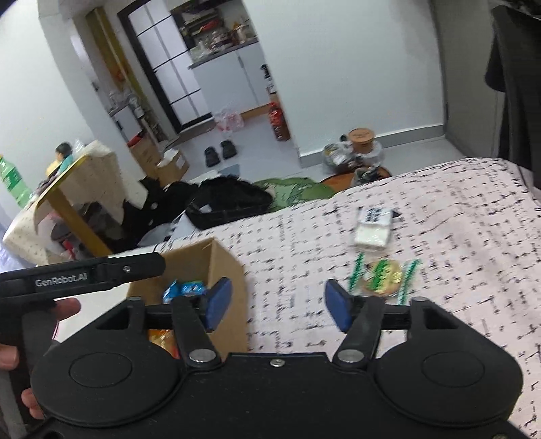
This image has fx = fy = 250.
Query: quick q: the spot at <358, 162> under 8 feet from the cam? (yes/no)
Result: yes
Query: What's the camera depth reading for the spot at <259, 166>? Give it in feet.
Result: 5.3 feet
Query: So how far away from us is the spot at <385, 337> in this picture? Give it in feet.
Result: 0.8 feet
